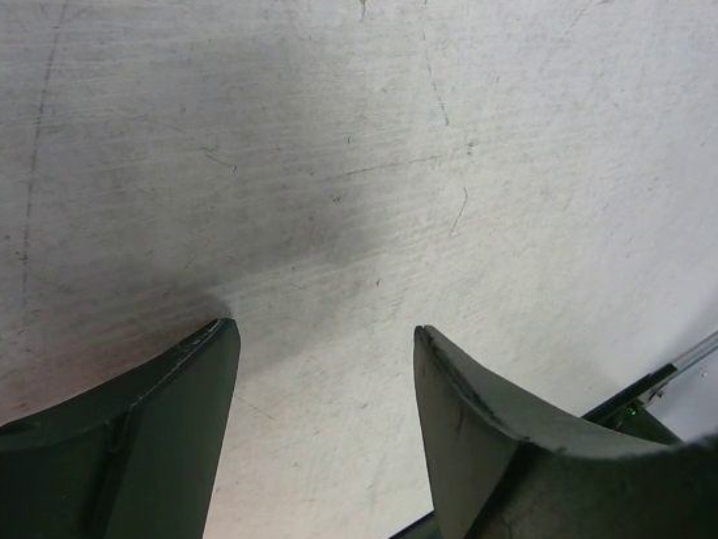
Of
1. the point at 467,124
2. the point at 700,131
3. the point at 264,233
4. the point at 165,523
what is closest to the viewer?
the point at 165,523

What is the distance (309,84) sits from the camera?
118 millimetres

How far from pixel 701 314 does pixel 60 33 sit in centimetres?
58.9

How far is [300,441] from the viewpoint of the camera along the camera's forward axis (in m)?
0.215

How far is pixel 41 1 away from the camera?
81mm

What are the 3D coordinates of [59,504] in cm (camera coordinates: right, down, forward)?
(-3.5, 2.7, 5.8)

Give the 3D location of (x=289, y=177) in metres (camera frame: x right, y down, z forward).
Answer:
(-0.018, -0.023, 0.131)

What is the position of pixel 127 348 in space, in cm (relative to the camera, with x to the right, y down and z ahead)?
(-6.1, 2.1, 13.3)

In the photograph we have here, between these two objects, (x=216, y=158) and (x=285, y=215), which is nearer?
(x=216, y=158)

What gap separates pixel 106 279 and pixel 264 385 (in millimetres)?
76

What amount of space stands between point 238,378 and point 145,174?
0.267 ft

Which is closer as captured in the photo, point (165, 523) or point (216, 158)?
point (165, 523)

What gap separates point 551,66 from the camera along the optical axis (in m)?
0.163

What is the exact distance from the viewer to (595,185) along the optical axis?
228 millimetres

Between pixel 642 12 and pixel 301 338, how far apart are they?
0.157 metres

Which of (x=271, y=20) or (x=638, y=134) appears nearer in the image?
(x=271, y=20)

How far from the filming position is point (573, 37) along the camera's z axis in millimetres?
161

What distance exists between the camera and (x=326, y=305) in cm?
17.0

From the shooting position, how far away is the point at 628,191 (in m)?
0.250

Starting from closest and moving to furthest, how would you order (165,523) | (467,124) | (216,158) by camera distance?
(165,523) < (216,158) < (467,124)

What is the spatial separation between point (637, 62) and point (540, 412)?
16.1cm

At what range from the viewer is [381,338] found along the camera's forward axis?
0.665ft

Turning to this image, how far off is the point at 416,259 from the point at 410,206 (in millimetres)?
26
